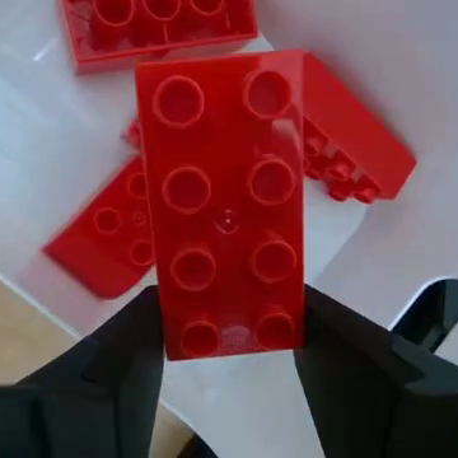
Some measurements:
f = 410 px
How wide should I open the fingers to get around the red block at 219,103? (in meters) 0.030
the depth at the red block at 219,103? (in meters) 0.078
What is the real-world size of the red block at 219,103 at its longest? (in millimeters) 61
